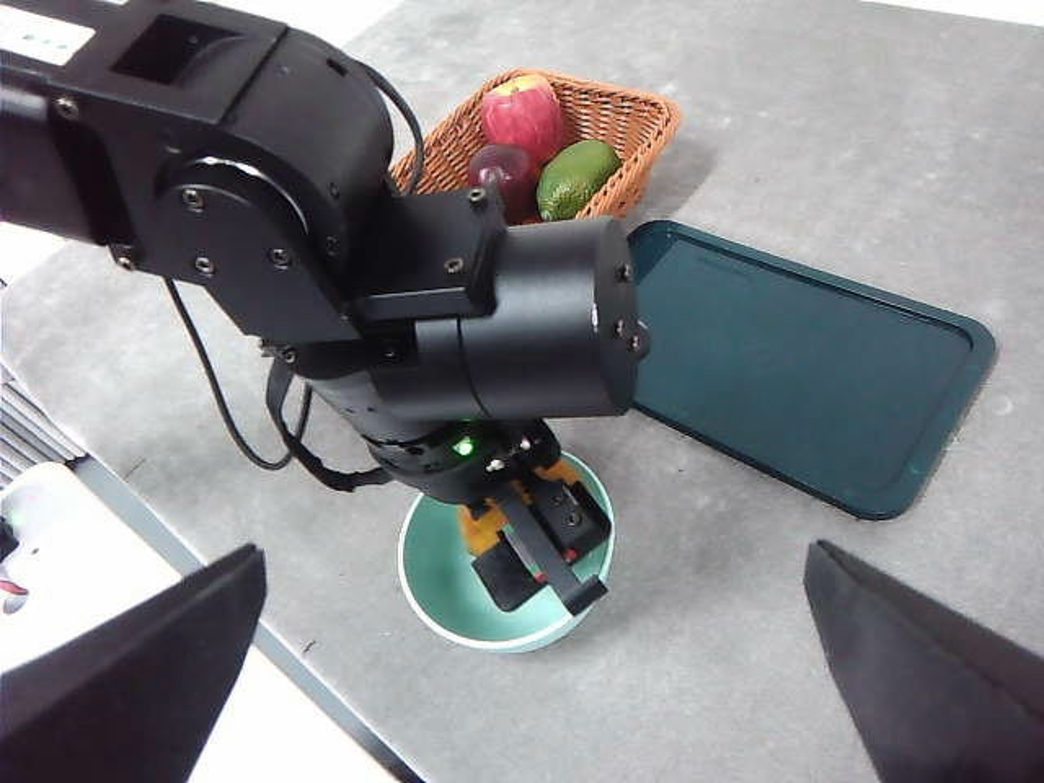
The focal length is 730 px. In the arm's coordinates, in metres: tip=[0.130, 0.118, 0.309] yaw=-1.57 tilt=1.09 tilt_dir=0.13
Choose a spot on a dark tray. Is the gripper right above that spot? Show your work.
Dark tray: pixel (832, 382)
Where the gripper would land: below the image
Error right in the image ≈ 0.126 m
Error up in the image ≈ 0.254 m
Image right, in the arm's axes = (cos(yaw), sin(yaw)) = (cos(-1.57), sin(-1.57)) = (0.001, -1.000)
Image up, in the arm's axes = (-sin(yaw), cos(yaw)) = (1.000, 0.001)
Move = error right * image right + error up * image up = 0.126 * (0.001, -1.000) + 0.254 * (1.000, 0.001) = (0.254, -0.126) m
Target = tip + move = (0.130, 0.118) + (0.254, -0.126) = (0.384, -0.008) m
Length of the move = sqrt(0.254^2 + (-0.126)^2) = 0.284 m
Lined up (within 0.02 m)? 0.284 >= 0.02, so no
